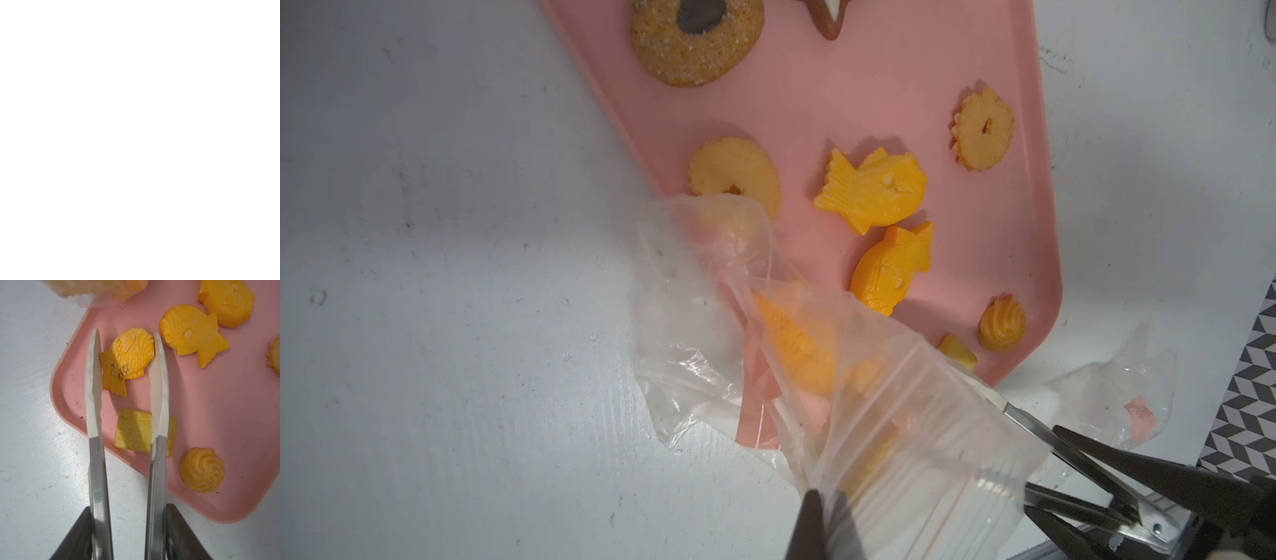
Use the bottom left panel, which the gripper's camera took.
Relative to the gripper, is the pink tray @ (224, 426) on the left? No
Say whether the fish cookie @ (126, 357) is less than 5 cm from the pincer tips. No
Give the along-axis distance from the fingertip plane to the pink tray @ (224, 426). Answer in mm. 74
